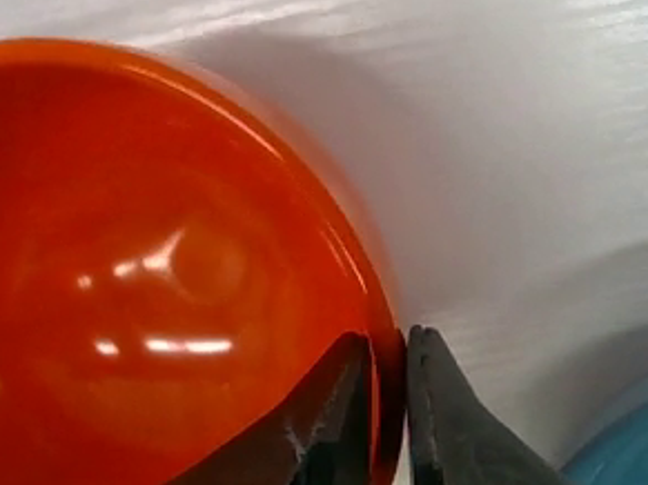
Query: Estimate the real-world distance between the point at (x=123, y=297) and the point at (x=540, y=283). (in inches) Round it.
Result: 4 inches
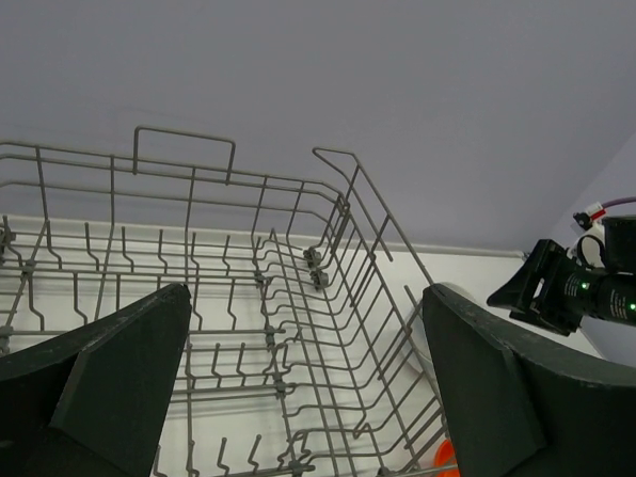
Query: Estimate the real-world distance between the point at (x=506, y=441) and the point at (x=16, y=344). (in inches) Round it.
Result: 21 inches
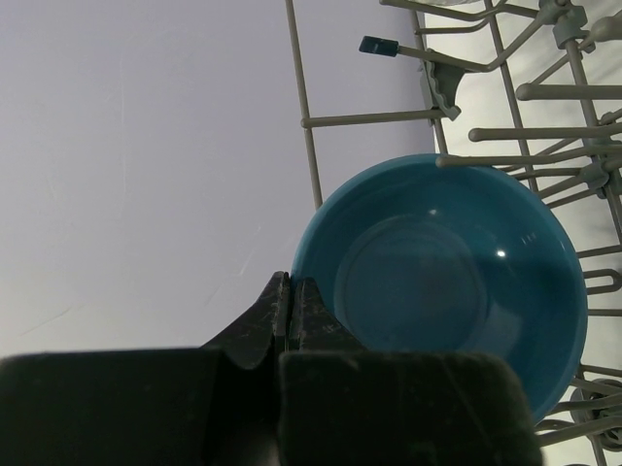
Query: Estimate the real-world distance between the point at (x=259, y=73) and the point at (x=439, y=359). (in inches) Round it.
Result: 15 inches
